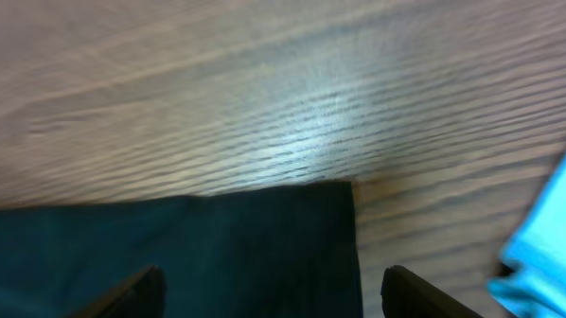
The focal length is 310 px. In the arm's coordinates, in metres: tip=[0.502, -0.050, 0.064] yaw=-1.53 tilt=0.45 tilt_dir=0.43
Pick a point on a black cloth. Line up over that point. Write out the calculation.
Black cloth: pixel (253, 252)
Spot straight below the gripper: (296, 233)
Error right in the image: about -0.023 m
Error up in the image: about -0.011 m
Image right, in the arm's axes = (cos(yaw), sin(yaw)) = (cos(-1.53), sin(-1.53)) = (0.041, -0.999)
Image up, in the arm's axes = (-sin(yaw), cos(yaw)) = (0.999, 0.041)
Move = error right * image right + error up * image up = -0.023 * (0.041, -0.999) + (-0.011) * (0.999, 0.041) = (-0.012, 0.023) m
Goal = tip + move = (0.502, -0.050) + (-0.012, 0.023) = (0.490, -0.027) m
Length of the move = sqrt((-0.012)^2 + 0.023^2) = 0.026 m
Lined up before the move (within 0.02 m)? 0.026 >= 0.02, so no
